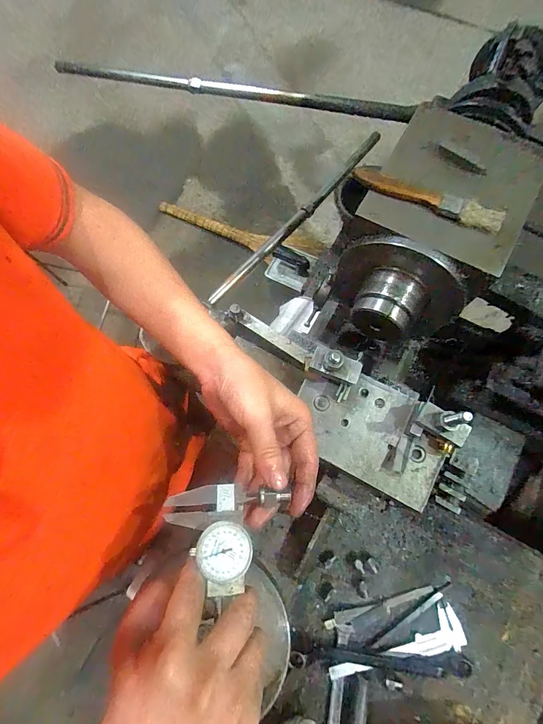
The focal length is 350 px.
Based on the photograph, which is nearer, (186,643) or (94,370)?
(186,643)

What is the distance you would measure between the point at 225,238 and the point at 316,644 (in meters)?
1.45

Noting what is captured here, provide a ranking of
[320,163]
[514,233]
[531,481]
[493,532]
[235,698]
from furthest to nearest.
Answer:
[320,163], [531,481], [493,532], [514,233], [235,698]

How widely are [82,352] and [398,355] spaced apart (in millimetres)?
412

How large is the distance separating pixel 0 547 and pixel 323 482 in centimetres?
33.2

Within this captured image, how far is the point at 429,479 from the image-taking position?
1.249ft

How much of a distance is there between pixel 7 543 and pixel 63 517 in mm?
36

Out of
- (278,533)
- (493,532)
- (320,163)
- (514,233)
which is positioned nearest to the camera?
(514,233)

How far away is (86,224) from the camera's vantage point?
0.30m

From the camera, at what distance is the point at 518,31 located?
0.47 metres

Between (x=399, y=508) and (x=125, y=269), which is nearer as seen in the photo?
(x=125, y=269)

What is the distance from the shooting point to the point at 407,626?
50.2 centimetres

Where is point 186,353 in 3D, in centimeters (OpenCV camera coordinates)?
(-7.4, -0.7, 29.5)

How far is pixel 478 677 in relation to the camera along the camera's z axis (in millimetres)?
484

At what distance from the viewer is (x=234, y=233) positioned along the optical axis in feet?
5.00

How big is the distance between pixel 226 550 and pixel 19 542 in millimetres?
123

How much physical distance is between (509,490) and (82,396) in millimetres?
931

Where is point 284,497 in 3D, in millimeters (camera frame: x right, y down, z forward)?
(10, 102, 256)

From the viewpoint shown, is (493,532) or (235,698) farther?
(493,532)

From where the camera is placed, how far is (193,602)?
20.0 cm

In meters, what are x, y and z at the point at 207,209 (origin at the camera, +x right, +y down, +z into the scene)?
(-0.303, -0.719, 1.648)

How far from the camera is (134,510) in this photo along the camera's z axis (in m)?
0.30

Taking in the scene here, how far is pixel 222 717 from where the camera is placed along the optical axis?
0.17 m
